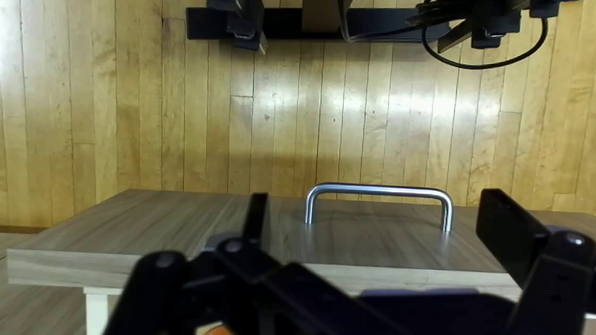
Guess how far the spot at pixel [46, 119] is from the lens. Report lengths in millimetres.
~993 mm
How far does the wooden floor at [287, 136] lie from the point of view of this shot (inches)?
~39.1 in
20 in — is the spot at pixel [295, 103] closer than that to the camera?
Nope
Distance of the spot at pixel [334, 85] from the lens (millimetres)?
~977 mm
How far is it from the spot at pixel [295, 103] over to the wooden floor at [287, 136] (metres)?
~0.084 m
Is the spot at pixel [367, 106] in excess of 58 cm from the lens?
Yep
